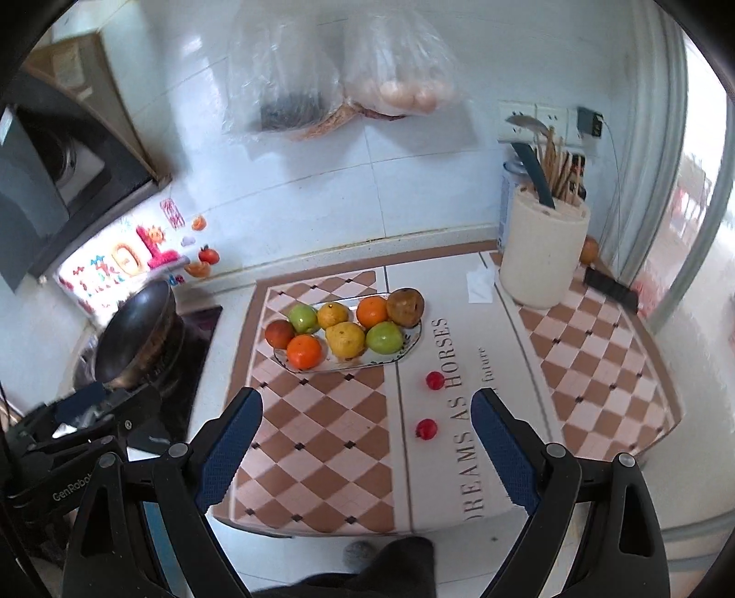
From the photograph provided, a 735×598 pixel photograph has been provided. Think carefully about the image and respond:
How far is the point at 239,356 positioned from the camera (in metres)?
0.558

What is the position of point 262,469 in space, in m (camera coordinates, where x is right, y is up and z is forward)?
(-0.169, -0.257, 0.394)

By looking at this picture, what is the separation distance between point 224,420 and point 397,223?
0.593m

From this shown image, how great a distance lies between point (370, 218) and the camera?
604 mm

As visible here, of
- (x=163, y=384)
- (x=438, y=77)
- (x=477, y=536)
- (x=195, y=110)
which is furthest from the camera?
(x=477, y=536)

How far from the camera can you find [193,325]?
649mm

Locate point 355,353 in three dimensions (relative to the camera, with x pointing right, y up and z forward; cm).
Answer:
(-1.8, -6.8, 46.9)

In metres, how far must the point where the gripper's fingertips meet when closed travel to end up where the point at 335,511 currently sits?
0.329

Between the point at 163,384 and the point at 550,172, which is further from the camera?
the point at 163,384

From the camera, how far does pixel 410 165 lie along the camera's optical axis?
0.509 metres

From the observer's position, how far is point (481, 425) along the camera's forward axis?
101 mm

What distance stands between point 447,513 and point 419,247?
0.552 m

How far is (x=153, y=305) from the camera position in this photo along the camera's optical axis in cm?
58.2

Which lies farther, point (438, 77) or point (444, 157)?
point (444, 157)

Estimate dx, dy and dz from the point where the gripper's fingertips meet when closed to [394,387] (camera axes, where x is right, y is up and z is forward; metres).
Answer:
(0.046, -0.085, 0.325)

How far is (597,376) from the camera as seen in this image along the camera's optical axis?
370 mm

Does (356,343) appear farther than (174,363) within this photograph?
No

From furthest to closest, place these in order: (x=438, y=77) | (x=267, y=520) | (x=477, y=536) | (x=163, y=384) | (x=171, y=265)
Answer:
(x=477, y=536) → (x=171, y=265) → (x=163, y=384) → (x=267, y=520) → (x=438, y=77)

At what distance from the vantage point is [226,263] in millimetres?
667

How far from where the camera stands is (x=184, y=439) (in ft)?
1.452

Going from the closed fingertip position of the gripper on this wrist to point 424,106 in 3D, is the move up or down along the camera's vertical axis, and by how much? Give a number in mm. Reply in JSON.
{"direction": "up", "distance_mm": 338}

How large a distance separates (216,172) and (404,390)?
56.0cm

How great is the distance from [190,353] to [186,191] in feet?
1.242

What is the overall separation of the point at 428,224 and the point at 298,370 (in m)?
0.424

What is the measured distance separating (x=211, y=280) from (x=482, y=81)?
2.614 ft

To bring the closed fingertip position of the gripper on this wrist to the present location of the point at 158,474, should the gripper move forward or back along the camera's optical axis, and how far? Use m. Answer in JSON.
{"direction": "back", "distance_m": 0.074}

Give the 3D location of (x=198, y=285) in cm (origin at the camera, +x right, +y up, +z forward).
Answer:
(-47.2, 7.5, 70.1)
